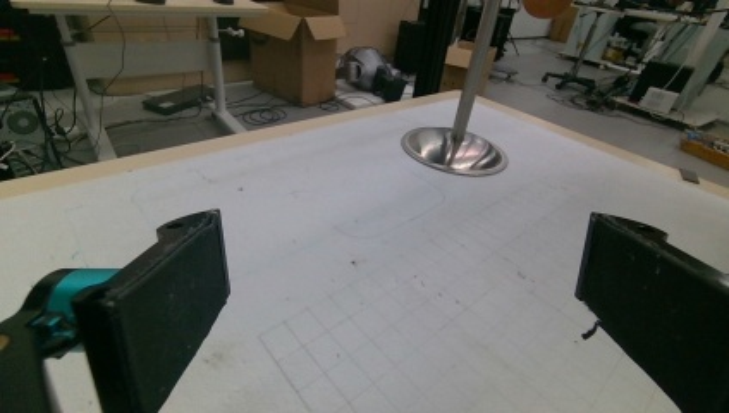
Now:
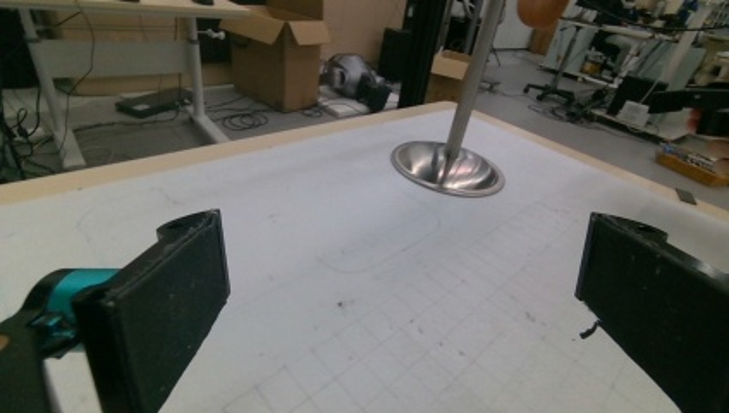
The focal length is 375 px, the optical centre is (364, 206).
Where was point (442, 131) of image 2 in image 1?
[450, 117]
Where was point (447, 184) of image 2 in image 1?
[454, 165]
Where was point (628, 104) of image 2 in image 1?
[651, 90]
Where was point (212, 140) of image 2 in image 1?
[235, 132]
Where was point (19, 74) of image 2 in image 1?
[57, 77]
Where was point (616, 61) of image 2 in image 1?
[642, 46]
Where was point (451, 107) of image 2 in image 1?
[461, 95]
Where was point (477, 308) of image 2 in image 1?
[473, 267]
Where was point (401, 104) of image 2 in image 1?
[415, 94]
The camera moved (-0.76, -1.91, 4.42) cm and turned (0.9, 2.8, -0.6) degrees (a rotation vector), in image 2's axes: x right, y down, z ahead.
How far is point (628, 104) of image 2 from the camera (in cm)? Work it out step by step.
Match in image 1: (651, 90)
Lens distortion: small
Without the rotation = (651, 90) rotated by (-0.9, -2.8, 0.6) degrees = (623, 103)
Parallax in x = 623 - 628 = -5 px, too small to triangulate
Depth by eye ≈ 299.6 cm
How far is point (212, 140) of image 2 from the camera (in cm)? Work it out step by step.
Match in image 1: (235, 132)
Lens distortion: small
Without the rotation = (235, 132) rotated by (-0.9, -2.8, 0.6) degrees = (215, 135)
Parallax in y = 135 - 140 = -5 px, too small to triangulate
Depth by eye ≈ 181.9 cm
